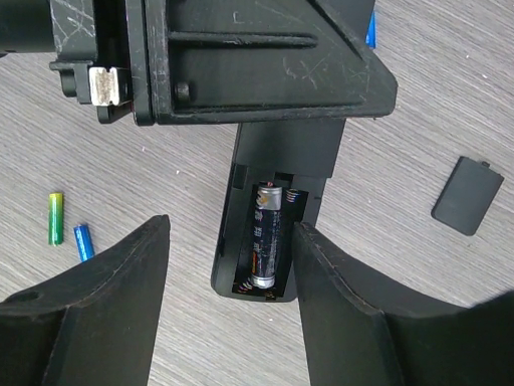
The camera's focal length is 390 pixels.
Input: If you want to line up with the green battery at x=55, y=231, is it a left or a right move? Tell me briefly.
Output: Left, that's it.
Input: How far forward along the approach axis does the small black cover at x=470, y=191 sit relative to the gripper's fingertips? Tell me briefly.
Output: Estimated 11.5 centimetres.
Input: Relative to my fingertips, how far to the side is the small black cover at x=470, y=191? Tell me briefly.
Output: Roughly 19.2 centimetres to the right.
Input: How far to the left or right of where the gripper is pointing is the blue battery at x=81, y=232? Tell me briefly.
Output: Probably 12.4 centimetres to the left.
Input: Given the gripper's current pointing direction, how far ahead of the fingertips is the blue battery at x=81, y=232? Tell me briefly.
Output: Approximately 9.1 centimetres.
